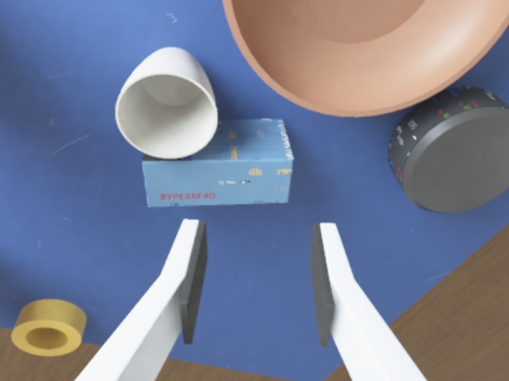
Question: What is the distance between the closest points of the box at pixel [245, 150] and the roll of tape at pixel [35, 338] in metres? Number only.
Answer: 0.165

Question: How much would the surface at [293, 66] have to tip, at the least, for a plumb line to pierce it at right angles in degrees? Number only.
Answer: 46

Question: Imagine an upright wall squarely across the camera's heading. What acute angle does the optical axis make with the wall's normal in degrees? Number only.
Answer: 50

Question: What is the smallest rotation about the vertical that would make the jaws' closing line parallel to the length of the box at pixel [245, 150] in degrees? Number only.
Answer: 2

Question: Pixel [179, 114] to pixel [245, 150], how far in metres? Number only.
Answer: 0.044

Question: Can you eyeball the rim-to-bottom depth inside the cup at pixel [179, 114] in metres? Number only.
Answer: 0.044

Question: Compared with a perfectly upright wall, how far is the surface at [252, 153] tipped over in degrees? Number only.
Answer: 0

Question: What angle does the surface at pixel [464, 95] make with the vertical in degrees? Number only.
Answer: 0

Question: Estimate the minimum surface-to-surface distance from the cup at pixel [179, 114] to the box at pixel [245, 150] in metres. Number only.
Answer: 0.006

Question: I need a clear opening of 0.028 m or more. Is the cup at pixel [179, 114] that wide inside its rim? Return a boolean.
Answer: True

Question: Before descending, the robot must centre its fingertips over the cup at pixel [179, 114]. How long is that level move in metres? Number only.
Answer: 0.037

